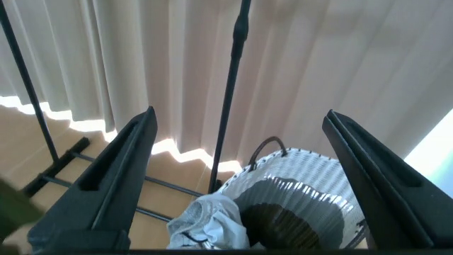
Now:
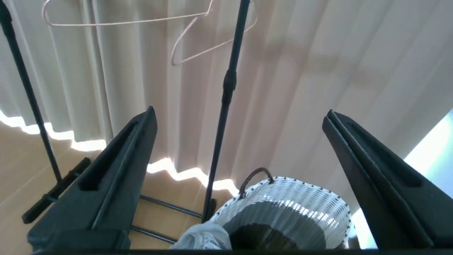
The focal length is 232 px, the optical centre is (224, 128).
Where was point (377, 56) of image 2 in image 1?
[404, 12]
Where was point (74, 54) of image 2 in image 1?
[68, 21]
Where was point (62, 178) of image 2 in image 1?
[59, 157]
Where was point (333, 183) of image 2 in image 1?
hidden
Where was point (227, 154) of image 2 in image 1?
[234, 132]
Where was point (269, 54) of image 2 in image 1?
[281, 15]
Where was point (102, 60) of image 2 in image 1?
[98, 27]
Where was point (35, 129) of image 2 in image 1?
[31, 110]
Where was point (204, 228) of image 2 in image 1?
[212, 198]
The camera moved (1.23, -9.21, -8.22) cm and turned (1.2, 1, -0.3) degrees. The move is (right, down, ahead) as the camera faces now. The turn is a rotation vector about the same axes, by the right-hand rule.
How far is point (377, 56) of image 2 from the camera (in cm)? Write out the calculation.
Same point in image 1: (404, 12)
Lens distortion: small
Corrected for the turn = (404, 12) rotated by (-1.2, -1, 0.3) degrees = (396, 20)
Shift in y = 20 - 56 = -36 px
Pixels from centre = 20 - 128 = -108 px
Depth = (focal length * move down - pixels from centre * move ahead) / shift = (232 * (-9.21) - (-108) * (-8.22)) / (-36) = (-2136.72 - 887.76) / (-36) = -3024.48 / (-36) = 84.0 cm
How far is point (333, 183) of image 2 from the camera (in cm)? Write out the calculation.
Same point in image 1: hidden, so can't triangulate
Depth: about 122.7 cm
